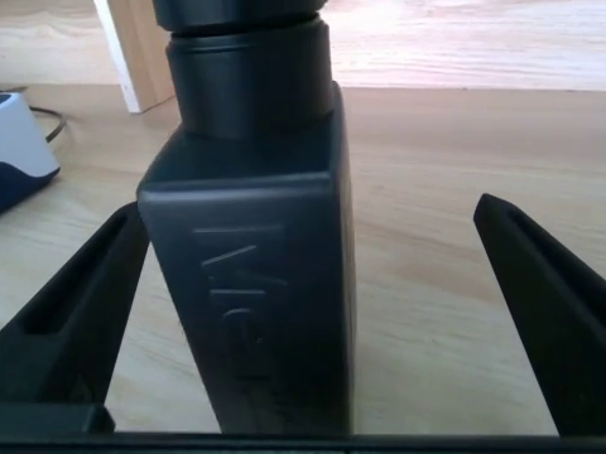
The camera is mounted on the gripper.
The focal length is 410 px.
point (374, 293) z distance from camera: 20 centimetres.
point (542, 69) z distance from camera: 36 centimetres.
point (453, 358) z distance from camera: 16 centimetres.
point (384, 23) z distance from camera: 39 centimetres.
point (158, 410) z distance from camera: 16 centimetres.
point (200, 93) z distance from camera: 8 centimetres.
